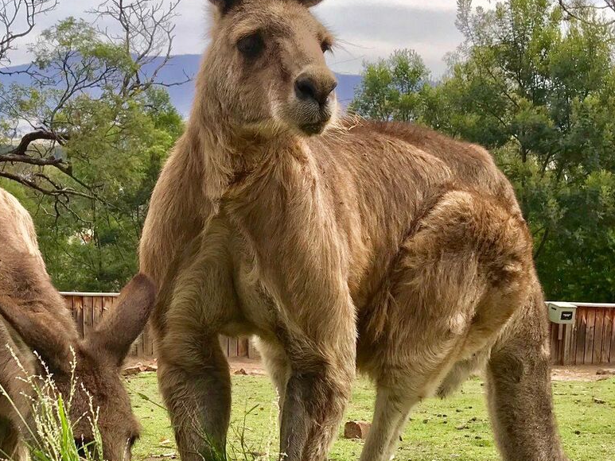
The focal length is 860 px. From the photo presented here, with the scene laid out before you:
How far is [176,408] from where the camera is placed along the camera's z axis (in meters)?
3.62

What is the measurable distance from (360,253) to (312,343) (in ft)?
2.08

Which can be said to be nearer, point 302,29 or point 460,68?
point 302,29

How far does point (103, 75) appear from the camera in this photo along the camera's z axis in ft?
87.2

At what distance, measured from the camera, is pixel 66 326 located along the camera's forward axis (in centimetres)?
378

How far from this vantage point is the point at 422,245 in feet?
13.9

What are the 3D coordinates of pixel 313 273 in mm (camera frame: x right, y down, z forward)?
(24, 172, 3508)

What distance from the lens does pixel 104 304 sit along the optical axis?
1358 centimetres

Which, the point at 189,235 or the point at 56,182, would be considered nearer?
the point at 189,235

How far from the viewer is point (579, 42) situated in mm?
22976

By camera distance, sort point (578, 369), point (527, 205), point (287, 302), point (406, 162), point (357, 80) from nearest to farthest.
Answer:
point (287, 302) < point (406, 162) < point (578, 369) < point (527, 205) < point (357, 80)

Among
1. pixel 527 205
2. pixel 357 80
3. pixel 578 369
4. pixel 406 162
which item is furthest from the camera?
pixel 357 80

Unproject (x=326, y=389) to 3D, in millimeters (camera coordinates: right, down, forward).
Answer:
(76, 648, 3546)

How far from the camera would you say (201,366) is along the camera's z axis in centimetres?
366

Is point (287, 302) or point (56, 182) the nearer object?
point (287, 302)

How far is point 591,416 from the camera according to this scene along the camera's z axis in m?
9.13

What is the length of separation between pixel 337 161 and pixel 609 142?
19238 mm

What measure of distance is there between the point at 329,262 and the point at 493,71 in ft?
70.7

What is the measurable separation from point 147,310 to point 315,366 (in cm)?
72

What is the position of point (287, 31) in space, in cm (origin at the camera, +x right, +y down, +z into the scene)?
(-8, -82, 351)

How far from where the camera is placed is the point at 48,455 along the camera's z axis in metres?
2.49

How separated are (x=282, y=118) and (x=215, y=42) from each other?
61 centimetres

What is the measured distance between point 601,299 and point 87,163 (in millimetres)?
13262
